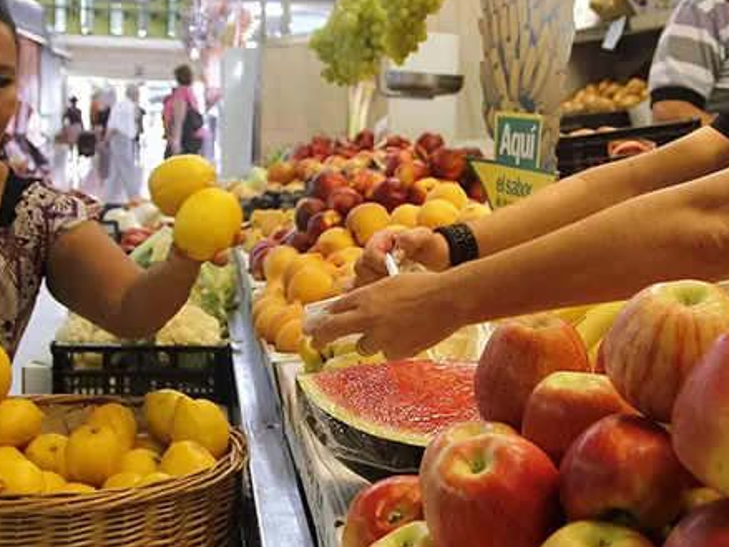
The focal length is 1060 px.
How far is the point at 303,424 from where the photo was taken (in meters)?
1.62

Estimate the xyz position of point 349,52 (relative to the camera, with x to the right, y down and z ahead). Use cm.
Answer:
(-6, -101, 488)

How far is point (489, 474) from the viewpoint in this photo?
2.69 ft

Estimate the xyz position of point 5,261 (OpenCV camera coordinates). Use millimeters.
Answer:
(-782, -25, 2371)

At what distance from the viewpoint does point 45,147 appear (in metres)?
23.5

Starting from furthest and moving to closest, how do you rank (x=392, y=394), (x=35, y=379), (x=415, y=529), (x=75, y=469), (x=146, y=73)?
(x=146, y=73) → (x=35, y=379) → (x=75, y=469) → (x=392, y=394) → (x=415, y=529)

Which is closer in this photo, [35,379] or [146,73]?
[35,379]

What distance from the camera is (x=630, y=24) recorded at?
4639 mm

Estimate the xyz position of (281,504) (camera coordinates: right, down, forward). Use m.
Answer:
(-0.12, 0.35, 1.59)

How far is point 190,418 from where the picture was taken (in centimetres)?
198

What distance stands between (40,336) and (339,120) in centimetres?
274

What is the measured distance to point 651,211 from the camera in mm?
1177

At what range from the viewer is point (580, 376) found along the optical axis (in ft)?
2.99

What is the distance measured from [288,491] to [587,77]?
4485 mm

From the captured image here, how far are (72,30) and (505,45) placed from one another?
2434 centimetres

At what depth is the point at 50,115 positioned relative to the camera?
77.7ft

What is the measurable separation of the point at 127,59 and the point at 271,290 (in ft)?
78.5

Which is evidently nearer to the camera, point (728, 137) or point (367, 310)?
point (367, 310)

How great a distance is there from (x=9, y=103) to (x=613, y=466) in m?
1.95

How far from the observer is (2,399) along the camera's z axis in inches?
78.7

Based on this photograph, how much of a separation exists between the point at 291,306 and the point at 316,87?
584cm

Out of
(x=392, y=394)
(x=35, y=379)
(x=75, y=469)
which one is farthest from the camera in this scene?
(x=35, y=379)

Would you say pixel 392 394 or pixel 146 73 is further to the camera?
pixel 146 73
